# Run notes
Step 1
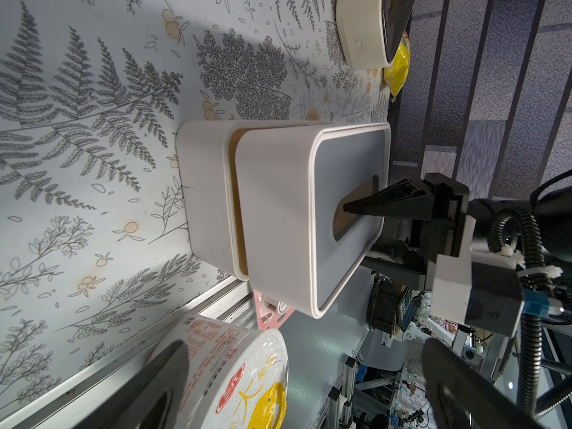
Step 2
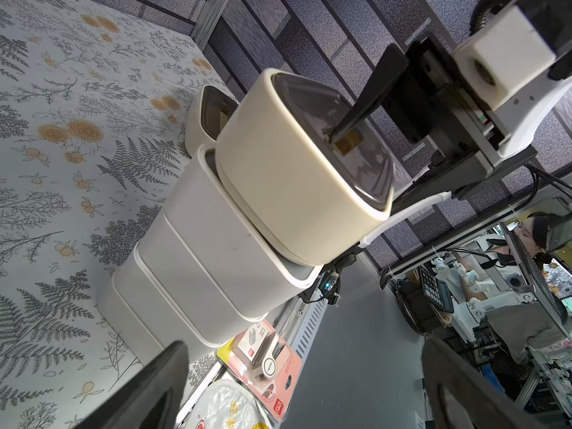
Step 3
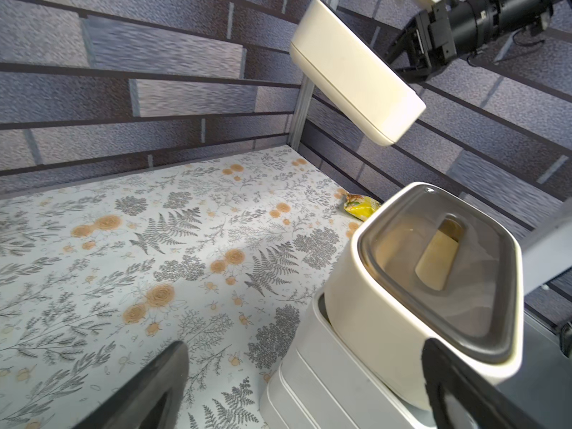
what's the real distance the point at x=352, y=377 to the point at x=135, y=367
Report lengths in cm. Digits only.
31.1

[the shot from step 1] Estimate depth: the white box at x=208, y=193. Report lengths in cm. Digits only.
18.9

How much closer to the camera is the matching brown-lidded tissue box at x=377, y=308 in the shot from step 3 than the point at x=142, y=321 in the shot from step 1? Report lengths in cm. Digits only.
6.5

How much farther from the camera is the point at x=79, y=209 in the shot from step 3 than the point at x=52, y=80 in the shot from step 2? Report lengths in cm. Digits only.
10.8

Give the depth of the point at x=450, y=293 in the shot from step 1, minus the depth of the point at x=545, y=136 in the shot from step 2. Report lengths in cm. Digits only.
-41.4

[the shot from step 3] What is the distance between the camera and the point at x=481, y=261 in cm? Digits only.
18.6

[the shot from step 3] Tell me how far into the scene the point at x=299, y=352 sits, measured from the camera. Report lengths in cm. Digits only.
22.6

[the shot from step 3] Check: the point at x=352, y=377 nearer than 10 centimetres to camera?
no

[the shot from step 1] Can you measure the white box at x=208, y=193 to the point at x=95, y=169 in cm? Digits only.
6.9

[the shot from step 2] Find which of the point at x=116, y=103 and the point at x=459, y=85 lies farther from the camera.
point at x=116, y=103

